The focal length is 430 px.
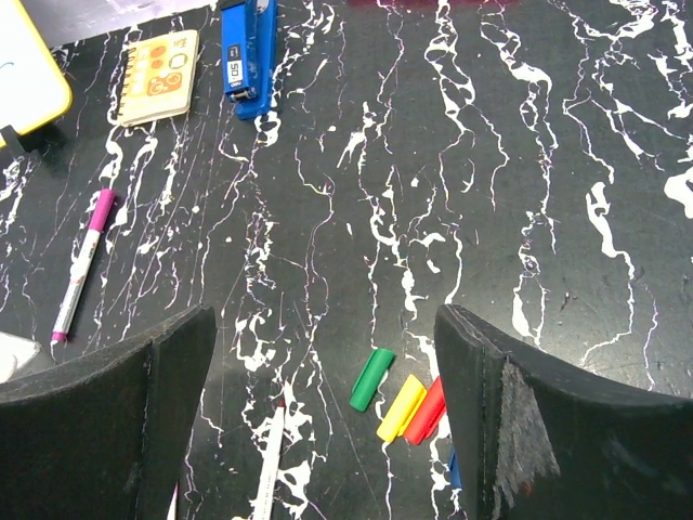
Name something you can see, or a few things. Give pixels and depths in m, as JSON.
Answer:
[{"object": "red-tipped pen", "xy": [267, 466], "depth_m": 0.270}, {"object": "purple-capped pen", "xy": [83, 263], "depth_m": 0.372}]

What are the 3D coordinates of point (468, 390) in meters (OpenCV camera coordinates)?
(0.032, 0.033, 0.112)

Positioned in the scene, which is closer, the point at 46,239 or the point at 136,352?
the point at 136,352

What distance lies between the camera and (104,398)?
0.252 ft

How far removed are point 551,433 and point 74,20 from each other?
646mm

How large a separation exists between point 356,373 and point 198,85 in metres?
0.326

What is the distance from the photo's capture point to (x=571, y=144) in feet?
0.960

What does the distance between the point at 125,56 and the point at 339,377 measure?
0.436 metres

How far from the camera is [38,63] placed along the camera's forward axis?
42.2 cm

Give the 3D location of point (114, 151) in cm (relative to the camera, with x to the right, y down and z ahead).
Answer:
(-23.3, -11.3, 42.3)

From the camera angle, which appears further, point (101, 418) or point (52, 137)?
point (52, 137)

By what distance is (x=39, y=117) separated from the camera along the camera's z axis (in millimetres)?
429

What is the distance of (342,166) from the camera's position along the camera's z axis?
340 mm

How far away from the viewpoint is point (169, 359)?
0.106 meters

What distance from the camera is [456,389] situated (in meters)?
0.123

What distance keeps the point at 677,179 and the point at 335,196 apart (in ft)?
0.747

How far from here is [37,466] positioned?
0.197ft

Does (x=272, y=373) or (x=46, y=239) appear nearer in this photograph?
(x=272, y=373)
